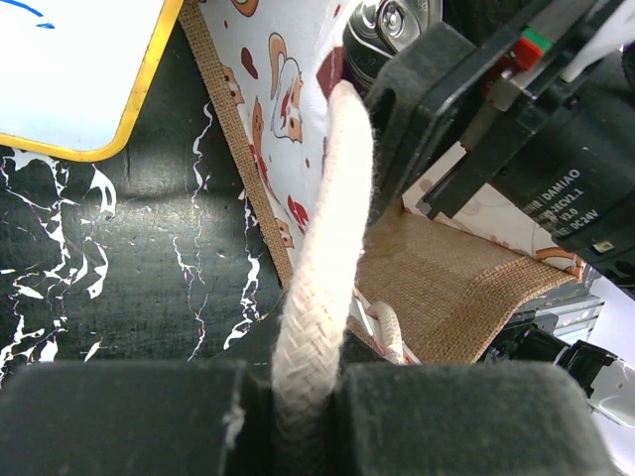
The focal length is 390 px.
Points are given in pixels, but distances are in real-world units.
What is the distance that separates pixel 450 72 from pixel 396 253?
0.679ft

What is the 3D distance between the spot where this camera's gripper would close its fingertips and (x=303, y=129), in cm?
6.2

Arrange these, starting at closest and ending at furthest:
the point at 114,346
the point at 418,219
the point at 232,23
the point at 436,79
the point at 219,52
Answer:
the point at 436,79 → the point at 232,23 → the point at 219,52 → the point at 114,346 → the point at 418,219

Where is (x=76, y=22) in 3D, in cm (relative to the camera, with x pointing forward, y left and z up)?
(14.0, 8.5, 8.0)

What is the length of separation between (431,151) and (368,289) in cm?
16.7

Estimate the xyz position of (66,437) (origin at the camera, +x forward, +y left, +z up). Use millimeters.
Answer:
(30, 19, -16)

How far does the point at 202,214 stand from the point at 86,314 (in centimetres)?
9.4

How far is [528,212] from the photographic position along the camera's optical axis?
14.1cm

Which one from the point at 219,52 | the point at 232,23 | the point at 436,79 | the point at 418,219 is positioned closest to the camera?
the point at 436,79

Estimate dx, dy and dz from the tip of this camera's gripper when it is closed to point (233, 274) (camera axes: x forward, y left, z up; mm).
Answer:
(135, 54, -6)

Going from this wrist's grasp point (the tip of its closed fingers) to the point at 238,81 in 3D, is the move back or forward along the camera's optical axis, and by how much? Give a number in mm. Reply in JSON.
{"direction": "forward", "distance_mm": 60}

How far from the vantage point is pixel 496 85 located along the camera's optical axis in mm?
95

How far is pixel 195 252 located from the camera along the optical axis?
10.33 inches

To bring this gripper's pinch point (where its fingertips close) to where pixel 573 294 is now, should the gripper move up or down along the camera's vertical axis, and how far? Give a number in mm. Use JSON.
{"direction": "down", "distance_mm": 77}

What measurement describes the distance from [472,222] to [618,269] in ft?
0.460

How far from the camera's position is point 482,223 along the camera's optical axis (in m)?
0.259

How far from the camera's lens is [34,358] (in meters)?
0.229

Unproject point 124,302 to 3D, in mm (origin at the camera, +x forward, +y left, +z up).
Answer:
(247, 119, -40)

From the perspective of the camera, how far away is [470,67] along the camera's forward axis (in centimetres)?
8.3

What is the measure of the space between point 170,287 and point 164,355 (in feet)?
0.176

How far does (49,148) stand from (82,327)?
0.116 metres

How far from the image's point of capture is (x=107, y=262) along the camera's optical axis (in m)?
0.233

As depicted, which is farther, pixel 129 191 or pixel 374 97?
pixel 129 191

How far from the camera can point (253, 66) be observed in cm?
17.9

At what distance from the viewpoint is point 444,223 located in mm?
290

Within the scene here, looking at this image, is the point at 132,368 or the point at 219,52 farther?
the point at 219,52

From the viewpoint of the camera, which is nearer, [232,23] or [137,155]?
[232,23]
